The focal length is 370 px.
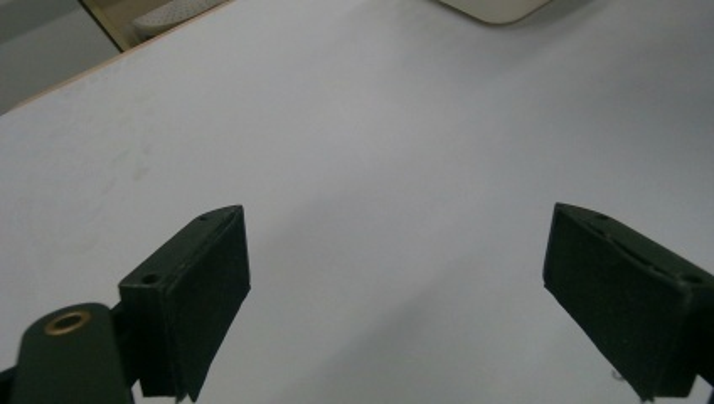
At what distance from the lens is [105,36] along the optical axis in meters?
1.114

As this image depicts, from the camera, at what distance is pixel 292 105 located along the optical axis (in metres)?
0.251

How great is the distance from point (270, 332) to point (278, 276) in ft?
0.087

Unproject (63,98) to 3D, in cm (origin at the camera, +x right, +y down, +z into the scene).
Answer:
(-26.5, -9.3, 32.5)

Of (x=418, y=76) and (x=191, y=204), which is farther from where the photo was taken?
(x=418, y=76)

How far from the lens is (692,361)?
62 mm

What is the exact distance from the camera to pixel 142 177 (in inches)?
9.47

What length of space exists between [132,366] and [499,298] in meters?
0.129

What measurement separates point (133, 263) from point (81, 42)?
1.245 meters

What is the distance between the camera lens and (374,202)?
0.190 m

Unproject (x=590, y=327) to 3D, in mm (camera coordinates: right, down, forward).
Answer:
(52, 28, 81)

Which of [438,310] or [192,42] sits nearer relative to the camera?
[438,310]

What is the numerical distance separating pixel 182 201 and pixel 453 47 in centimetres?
20.4

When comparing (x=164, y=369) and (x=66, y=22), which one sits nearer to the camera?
(x=164, y=369)

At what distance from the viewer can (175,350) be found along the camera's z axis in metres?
0.065

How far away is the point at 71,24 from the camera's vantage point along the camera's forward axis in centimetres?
105.1

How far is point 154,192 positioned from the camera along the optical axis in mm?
229

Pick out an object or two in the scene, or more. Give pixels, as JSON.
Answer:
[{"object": "tray", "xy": [495, 9]}]
